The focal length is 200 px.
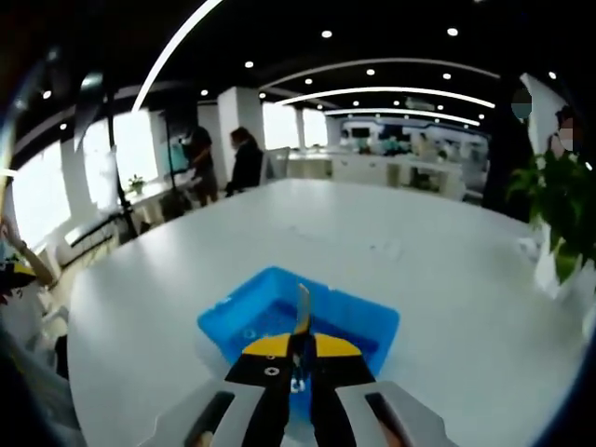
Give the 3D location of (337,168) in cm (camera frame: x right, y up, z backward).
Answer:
(50.1, 93.0, -253.3)

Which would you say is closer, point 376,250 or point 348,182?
point 376,250

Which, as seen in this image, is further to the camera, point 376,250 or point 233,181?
point 233,181

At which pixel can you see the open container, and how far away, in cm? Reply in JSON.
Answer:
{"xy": [265, 318], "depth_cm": 23.9}

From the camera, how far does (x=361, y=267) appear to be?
0.328 m

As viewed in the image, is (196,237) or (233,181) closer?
(196,237)

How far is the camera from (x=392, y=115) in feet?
13.500

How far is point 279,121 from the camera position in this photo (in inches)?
171.02

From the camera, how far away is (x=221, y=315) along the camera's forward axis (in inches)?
7.66

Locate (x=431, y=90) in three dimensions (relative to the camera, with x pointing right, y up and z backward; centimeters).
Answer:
(266.4, 296.9, -249.2)

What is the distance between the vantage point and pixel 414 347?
174mm

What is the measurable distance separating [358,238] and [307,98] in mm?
5010

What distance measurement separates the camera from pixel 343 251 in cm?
37.9

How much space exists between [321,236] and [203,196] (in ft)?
7.393

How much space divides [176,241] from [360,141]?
16.144 ft

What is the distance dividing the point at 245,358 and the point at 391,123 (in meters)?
5.459

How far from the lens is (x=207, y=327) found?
0.558 feet

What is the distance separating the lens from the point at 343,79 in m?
3.170

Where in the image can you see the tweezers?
(303, 312)
